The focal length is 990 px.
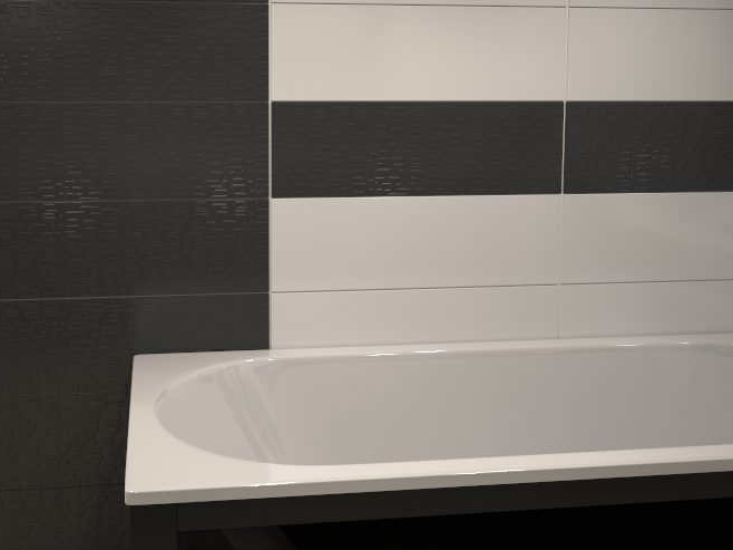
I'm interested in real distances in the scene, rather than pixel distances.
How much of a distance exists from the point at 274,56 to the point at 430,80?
47cm

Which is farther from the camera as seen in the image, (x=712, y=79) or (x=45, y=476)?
(x=712, y=79)

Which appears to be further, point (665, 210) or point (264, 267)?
point (665, 210)

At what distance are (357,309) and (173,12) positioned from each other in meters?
1.02

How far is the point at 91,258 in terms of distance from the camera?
2.78m

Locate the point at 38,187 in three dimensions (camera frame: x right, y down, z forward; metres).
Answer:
(-0.92, -0.24, 2.71)

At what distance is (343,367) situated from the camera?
290cm

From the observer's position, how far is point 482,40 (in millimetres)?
2911

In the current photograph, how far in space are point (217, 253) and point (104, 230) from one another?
332 mm

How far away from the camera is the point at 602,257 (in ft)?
10.2

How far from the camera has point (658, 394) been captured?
10.2ft

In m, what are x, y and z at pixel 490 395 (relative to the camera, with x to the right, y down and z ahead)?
(0.37, 0.35, 3.00)

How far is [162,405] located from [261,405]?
1.38 feet

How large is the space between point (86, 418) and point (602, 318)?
1597 millimetres

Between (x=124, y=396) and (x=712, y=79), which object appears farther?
(x=712, y=79)

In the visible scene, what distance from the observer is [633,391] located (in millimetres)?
3099

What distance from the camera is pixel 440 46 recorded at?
114 inches

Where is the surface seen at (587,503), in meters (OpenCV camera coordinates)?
(0.45, 0.47, 2.12)

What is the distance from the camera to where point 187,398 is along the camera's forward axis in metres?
2.63

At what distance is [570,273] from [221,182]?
3.66 feet

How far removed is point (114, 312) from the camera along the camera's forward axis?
2.82 meters
